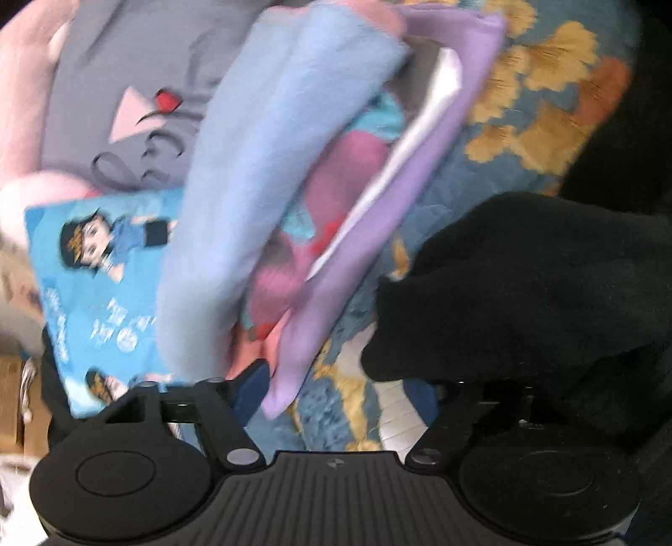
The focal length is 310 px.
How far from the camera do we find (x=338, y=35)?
0.102 metres

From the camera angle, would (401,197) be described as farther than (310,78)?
Yes

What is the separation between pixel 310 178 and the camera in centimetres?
15.3

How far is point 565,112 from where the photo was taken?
0.320ft

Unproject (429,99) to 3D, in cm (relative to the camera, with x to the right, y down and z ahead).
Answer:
(4.5, -9.4, 12.6)

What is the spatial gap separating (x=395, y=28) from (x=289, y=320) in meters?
0.197

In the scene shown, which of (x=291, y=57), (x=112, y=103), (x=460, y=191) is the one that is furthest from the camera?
(x=112, y=103)

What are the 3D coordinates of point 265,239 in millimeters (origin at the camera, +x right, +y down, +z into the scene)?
(-40, -30, 169)

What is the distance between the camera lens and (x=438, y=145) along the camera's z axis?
14.1 cm

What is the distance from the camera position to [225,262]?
0.550 ft

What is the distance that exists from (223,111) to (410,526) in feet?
0.775

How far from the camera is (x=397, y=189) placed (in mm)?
154

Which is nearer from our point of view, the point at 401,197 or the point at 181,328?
the point at 401,197

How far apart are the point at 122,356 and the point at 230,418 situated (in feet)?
1.485

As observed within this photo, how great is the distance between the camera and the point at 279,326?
0.231 m

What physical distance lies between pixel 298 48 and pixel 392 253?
0.395ft

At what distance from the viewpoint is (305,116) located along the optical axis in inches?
4.94

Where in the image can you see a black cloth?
(525,294)
